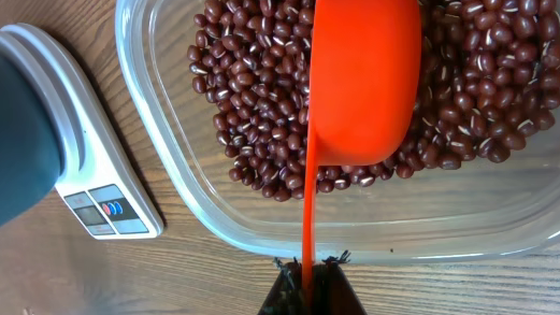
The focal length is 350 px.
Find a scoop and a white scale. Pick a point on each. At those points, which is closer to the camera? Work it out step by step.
Scoop: pixel (365, 28), depth ≈ 9.7 cm
White scale: pixel (99, 187), depth ≈ 32.6 cm
Compare the depths: 9.7 < 32.6
Closer to the camera: scoop
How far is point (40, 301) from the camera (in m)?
0.793
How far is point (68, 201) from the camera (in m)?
0.387
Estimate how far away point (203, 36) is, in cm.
14.7
